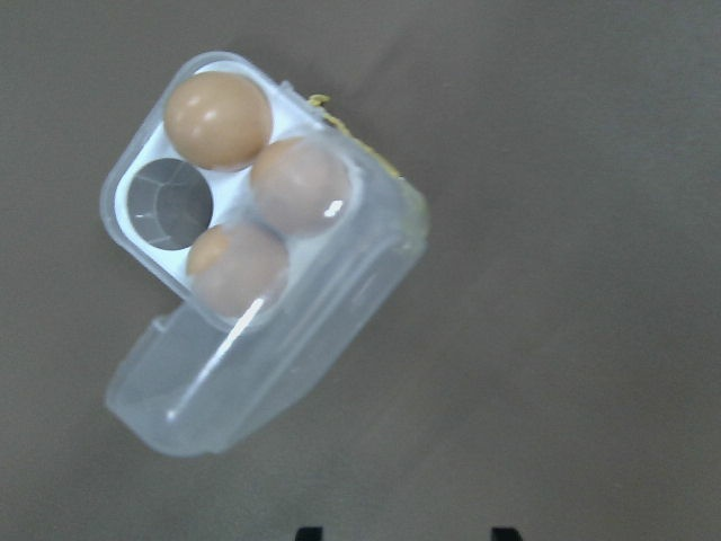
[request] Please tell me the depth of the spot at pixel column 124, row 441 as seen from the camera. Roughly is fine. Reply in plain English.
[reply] The distance between the lens and the spot at pixel column 124, row 441 is 0.29 m.
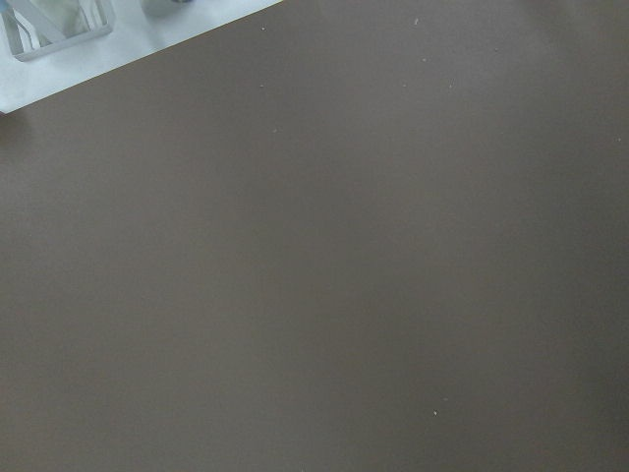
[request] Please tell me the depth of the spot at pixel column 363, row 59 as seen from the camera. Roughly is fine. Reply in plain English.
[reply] The distance between the lens and the spot at pixel column 363, row 59 is 0.48 m.
